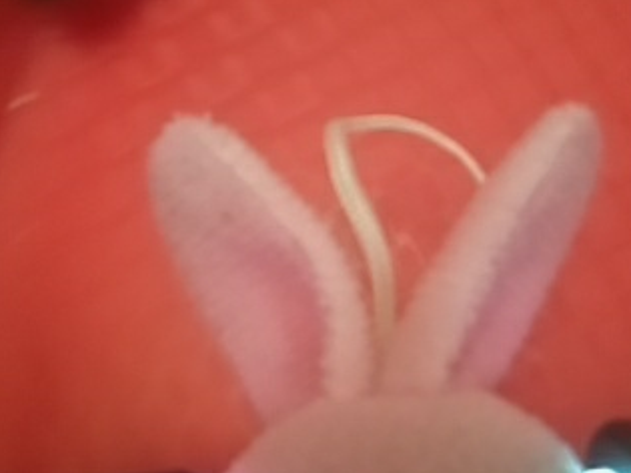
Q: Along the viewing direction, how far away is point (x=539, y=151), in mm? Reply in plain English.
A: The scene depth at point (x=539, y=151) is 95 mm.
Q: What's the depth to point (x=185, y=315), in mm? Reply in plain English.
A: The z-distance from the camera to point (x=185, y=315) is 99 mm.
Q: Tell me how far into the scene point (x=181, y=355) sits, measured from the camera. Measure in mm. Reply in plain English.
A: Seen from the camera, point (x=181, y=355) lies at a depth of 98 mm.
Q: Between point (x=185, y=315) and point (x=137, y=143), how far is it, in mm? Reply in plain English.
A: In the real scene, point (x=137, y=143) and point (x=185, y=315) are separated by 28 mm, point to point.
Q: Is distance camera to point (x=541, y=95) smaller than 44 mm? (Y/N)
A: N
